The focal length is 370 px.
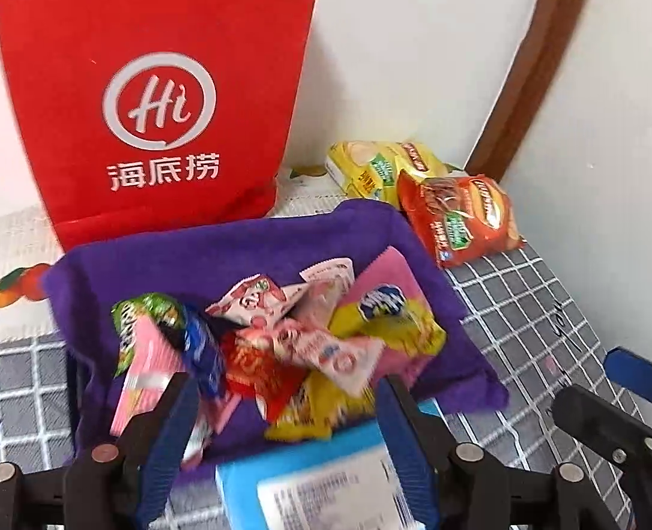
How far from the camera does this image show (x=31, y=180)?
0.31 metres

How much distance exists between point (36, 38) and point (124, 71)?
7.0 centimetres

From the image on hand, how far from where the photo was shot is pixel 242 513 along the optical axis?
0.16 m

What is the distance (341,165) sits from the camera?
451 mm

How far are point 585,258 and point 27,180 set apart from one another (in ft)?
2.73

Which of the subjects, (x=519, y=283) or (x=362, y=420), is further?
(x=519, y=283)

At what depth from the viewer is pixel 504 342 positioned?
14.42 inches

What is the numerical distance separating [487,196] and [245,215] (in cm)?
29.9

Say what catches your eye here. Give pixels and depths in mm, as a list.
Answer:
- orange chip bag (461,220): 407 mm
- yellow chip bag (383,166): 428 mm
- blue box (323,505): 178 mm
- purple cloth (185,259): 312 mm
- red paper bag (161,109): 235 mm

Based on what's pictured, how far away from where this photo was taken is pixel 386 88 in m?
0.47

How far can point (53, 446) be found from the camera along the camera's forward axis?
0.19 metres

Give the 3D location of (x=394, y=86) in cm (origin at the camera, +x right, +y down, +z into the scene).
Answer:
(10.1, -25.1, 47.0)

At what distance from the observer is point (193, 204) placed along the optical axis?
1.056 feet

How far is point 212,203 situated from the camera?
331 millimetres

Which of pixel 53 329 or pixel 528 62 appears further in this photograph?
pixel 528 62

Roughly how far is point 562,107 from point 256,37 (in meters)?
0.55

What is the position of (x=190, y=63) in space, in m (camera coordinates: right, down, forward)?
(-0.090, -0.143, 0.217)

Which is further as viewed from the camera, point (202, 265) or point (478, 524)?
point (202, 265)
